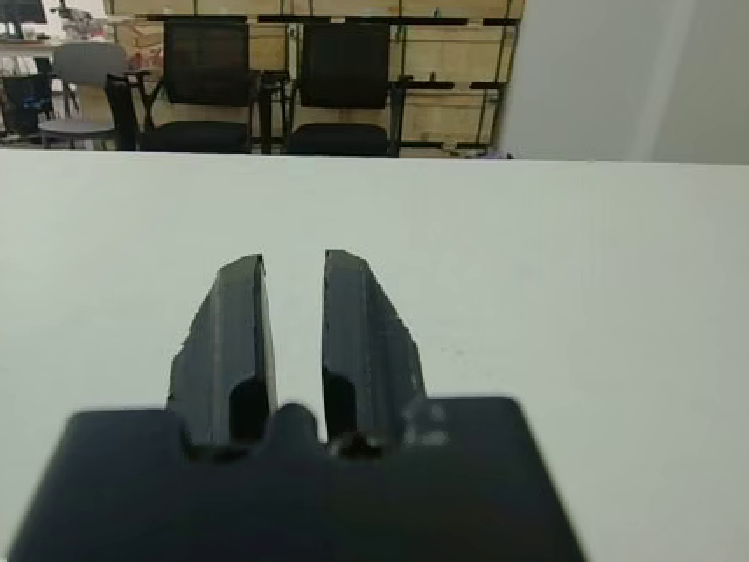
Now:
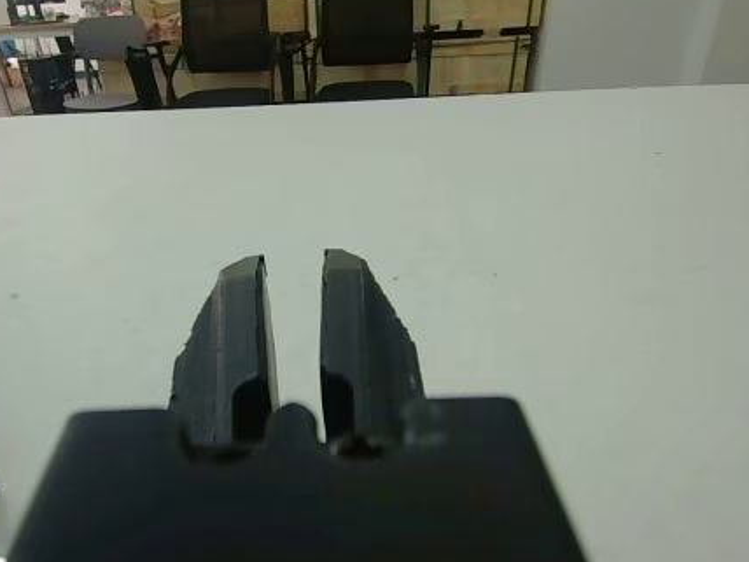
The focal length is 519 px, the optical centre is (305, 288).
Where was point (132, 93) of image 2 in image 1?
[109, 119]
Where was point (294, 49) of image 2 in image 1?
[274, 88]
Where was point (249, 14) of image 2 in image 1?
[231, 51]
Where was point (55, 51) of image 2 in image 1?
[32, 70]
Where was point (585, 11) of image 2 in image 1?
[549, 72]
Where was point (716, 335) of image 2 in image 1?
[666, 427]
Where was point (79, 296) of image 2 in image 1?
[58, 357]
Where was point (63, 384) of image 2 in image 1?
[42, 457]
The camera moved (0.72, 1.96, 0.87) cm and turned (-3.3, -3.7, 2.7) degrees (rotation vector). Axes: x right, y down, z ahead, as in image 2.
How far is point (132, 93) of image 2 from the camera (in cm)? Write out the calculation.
Same point in image 1: (109, 119)
Lens distortion: small
Without the rotation = (109, 119) rotated by (3.3, 3.7, -2.7) degrees = (135, 98)
Parallax in y = 98 − 93 = 5 px, too small to triangulate
Estimated depth ≈ 246.3 cm
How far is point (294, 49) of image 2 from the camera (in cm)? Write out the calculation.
Same point in image 1: (274, 88)
Lens distortion: small
Without the rotation = (274, 88) rotated by (3.3, 3.7, -2.7) degrees = (297, 54)
Parallax in y = 54 − 49 = 5 px, too small to triangulate
Estimated depth ≈ 248.6 cm
